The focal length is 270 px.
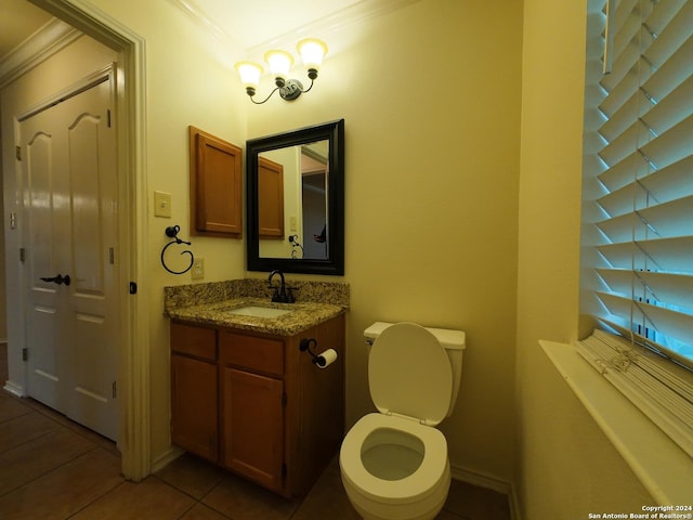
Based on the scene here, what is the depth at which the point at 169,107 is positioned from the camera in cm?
142

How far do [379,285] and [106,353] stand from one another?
1635 millimetres

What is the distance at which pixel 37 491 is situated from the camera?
1.26 metres

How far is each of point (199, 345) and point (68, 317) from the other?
3.68 feet

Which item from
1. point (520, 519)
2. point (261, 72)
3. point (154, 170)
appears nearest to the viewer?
point (520, 519)

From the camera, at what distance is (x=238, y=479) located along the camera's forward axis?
1356 millimetres

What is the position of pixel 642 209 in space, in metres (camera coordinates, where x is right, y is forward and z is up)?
(0.54, 0.50, 0.09)

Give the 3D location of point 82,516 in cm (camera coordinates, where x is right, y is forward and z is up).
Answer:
(-112, 115, -109)

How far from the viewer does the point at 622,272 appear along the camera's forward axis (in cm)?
56

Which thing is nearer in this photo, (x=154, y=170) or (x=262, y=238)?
(x=154, y=170)

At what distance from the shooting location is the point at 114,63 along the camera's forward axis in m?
1.36

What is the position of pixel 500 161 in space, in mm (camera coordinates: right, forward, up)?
(725, 1270, 460)

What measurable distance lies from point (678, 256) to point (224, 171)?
1.92 meters

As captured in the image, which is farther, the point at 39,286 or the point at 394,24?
the point at 39,286

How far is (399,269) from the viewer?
4.84ft

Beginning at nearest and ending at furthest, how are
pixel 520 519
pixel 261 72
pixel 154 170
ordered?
pixel 520 519 → pixel 154 170 → pixel 261 72

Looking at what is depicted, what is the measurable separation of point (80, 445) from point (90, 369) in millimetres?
414

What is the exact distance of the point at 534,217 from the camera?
0.99 meters

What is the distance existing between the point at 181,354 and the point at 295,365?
0.69 m

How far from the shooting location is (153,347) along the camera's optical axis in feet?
4.53

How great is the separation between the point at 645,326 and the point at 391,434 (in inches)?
38.7

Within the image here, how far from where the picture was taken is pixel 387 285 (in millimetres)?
1505

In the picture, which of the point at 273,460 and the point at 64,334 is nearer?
the point at 273,460
